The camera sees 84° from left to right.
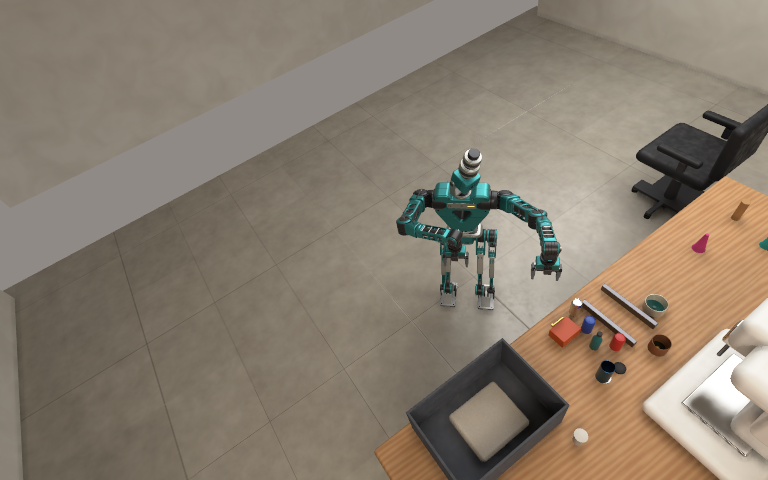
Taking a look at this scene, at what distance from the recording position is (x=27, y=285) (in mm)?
4137

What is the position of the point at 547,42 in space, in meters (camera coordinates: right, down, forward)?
(2.009, -2.426, 5.243)

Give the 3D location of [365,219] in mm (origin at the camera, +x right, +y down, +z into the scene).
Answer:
(-169, -188, 3906)

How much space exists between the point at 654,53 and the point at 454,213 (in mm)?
3908

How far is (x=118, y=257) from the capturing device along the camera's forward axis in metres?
4.162

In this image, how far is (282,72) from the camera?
5885 mm

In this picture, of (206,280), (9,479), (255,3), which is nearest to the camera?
(9,479)

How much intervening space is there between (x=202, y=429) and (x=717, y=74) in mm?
5615

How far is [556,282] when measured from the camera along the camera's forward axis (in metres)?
3.167

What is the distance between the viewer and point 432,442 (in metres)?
1.921

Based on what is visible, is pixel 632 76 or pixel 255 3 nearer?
pixel 632 76

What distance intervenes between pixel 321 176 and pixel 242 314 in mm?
1640

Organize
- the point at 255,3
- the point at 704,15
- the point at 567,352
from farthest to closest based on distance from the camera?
the point at 255,3, the point at 704,15, the point at 567,352

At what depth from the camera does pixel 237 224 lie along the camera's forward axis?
163.85 inches

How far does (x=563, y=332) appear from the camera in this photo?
2.084 metres

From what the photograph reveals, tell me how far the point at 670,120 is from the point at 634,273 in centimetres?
256.8

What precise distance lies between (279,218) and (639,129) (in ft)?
11.533

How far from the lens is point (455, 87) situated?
498.1cm

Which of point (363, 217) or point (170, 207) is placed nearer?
point (363, 217)

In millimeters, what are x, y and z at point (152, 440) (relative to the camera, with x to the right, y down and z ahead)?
(-1598, 1384, 2945)

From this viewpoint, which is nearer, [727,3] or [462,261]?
[462,261]

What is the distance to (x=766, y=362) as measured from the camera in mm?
1408

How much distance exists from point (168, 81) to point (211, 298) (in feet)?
10.075
